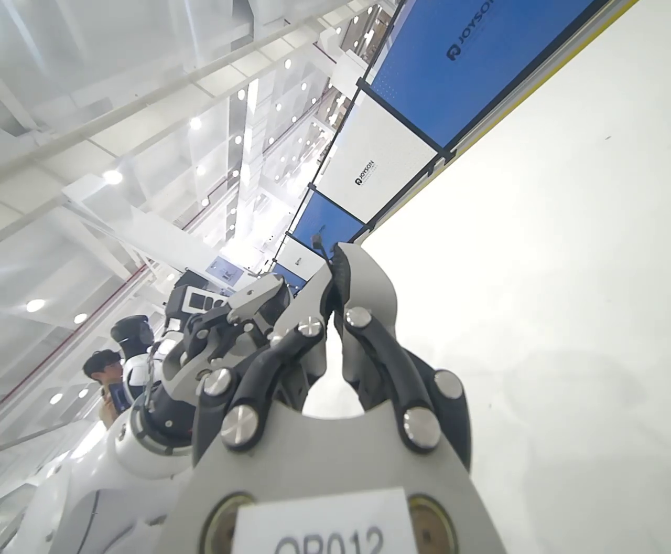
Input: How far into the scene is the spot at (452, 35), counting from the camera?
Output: 1.53m
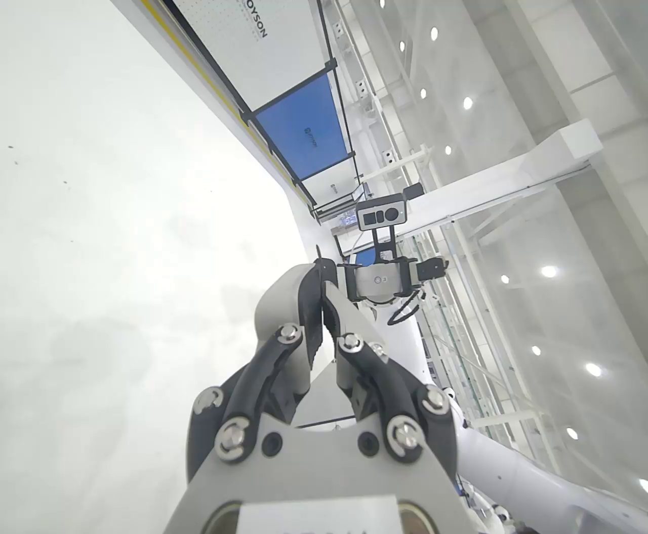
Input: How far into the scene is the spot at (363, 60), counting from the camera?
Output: 4.19m
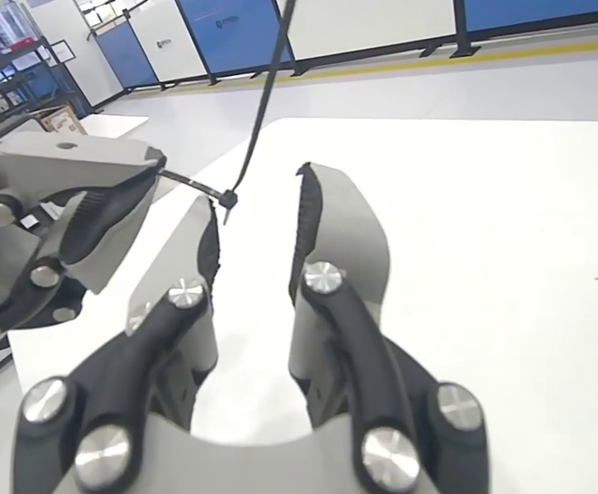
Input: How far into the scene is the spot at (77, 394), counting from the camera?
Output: 0.07m
